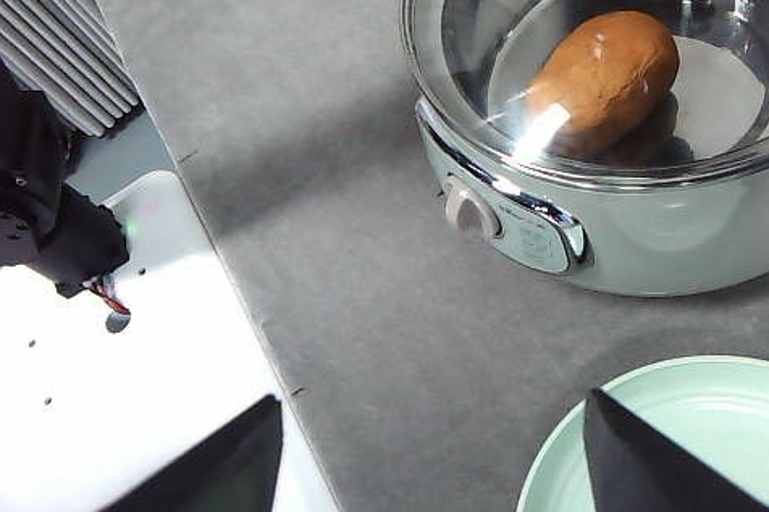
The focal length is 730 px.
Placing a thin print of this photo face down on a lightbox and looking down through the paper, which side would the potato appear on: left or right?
left

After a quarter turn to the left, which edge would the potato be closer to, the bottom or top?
top

